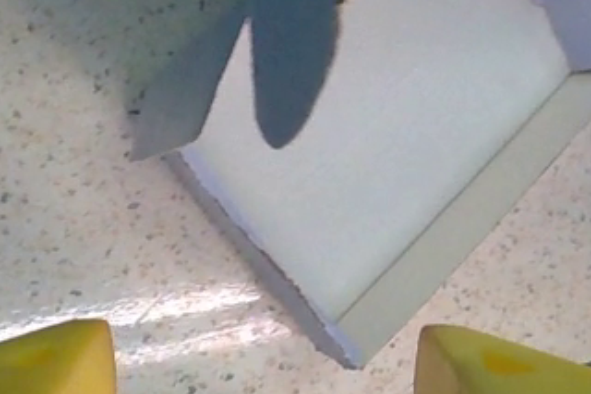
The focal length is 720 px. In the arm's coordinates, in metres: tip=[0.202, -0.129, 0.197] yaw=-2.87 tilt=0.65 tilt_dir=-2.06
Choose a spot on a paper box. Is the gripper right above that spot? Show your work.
Paper box: at (359, 121)
Spot straight below the gripper: (30, 183)
Gap right in the picture ≈ 0.140 m
Gap up in the picture ≈ 0.019 m
Picture right, in the arm's axes = (cos(yaw), sin(yaw)) = (cos(-2.87), sin(-2.87)) = (-0.963, -0.268)
Picture up, in the arm's axes = (-sin(yaw), cos(yaw)) = (0.268, -0.963)
Move = gap right × picture right + gap up × picture up = 0.140 × (-0.963, -0.268) + 0.019 × (0.268, -0.963) = (-0.130, -0.056) m
Goal = tip + move = (0.202, -0.129) + (-0.130, -0.056) = (0.072, -0.185) m
Distance to move = √((-0.130)² + (-0.056)²) = 0.142 m
Lined up (within 0.02 m)? 0.142 ≥ 0.02, so no
